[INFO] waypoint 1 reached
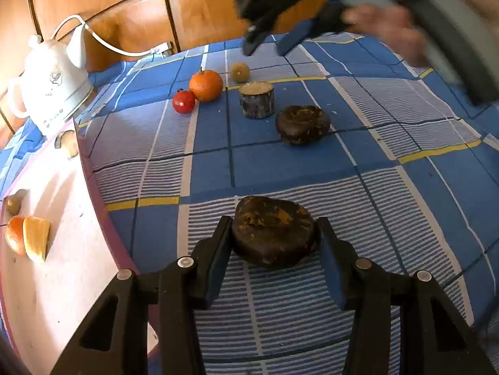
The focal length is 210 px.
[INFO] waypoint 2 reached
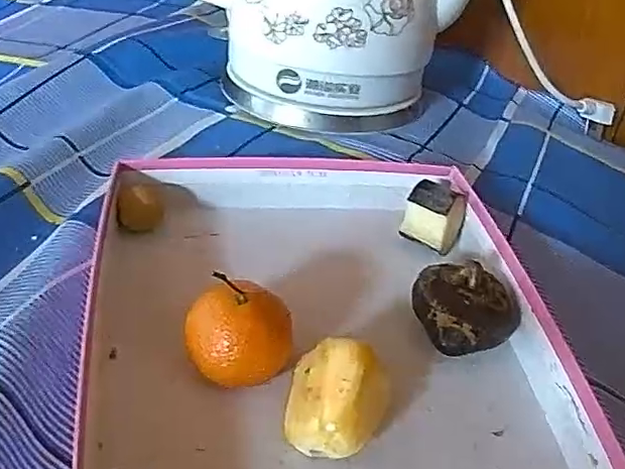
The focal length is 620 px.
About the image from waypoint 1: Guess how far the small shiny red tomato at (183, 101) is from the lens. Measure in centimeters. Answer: 20.5 centimeters
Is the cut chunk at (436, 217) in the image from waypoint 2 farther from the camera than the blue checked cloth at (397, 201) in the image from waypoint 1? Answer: yep
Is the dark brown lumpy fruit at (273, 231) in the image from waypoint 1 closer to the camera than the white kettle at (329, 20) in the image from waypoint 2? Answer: yep
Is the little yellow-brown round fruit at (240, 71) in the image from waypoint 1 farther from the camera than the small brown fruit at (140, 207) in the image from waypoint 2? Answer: nope
